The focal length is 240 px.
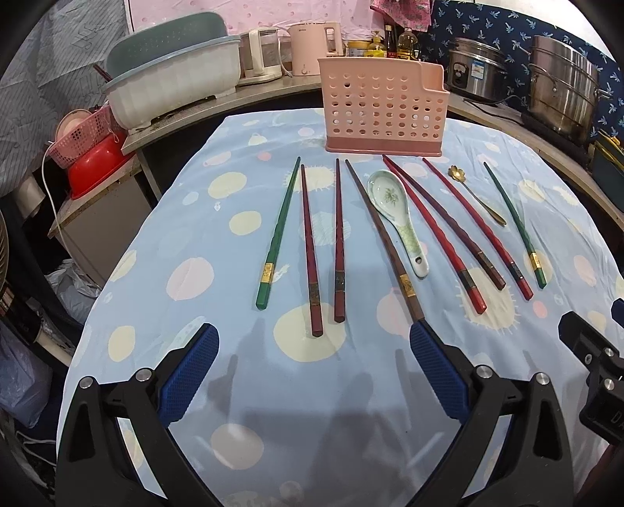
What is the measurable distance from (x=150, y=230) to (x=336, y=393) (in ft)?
0.888

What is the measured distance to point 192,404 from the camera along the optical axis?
0.117 metres

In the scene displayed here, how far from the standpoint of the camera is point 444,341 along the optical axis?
5.46 inches

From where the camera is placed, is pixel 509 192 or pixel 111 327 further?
pixel 509 192

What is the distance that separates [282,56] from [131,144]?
77.3 cm

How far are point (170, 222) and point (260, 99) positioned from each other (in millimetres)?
451

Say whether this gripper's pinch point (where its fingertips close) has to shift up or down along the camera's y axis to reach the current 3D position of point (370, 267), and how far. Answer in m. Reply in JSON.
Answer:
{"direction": "up", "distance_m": 0.024}

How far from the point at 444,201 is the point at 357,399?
224mm

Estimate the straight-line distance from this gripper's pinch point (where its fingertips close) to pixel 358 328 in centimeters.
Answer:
4.1

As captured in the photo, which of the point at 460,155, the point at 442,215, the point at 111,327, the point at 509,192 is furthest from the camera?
the point at 460,155

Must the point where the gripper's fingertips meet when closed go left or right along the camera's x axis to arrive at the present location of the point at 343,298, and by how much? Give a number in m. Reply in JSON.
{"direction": "right", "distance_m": 0.022}

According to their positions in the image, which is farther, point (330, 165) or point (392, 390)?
point (330, 165)

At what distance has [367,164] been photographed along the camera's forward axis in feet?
0.997

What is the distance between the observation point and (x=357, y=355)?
0.140 metres

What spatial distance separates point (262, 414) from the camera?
116 mm

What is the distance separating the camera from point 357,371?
5.22 inches

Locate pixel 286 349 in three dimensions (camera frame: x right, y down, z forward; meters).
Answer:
(-0.017, 0.062, 0.146)

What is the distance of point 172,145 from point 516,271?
707 mm

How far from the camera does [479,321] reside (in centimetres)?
14.3

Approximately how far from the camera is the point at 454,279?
171mm

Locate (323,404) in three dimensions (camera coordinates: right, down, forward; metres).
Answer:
(0.006, 0.088, 0.119)

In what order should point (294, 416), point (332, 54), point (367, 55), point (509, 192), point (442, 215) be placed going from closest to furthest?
1. point (294, 416)
2. point (442, 215)
3. point (509, 192)
4. point (332, 54)
5. point (367, 55)

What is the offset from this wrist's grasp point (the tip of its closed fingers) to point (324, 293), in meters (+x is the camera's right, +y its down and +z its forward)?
(0.009, -0.005, 0.045)

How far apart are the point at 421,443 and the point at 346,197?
236mm

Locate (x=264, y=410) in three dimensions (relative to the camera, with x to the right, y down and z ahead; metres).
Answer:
(-0.028, 0.092, 0.118)

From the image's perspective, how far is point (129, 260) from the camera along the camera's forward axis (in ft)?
0.696

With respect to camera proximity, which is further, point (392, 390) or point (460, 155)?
point (460, 155)
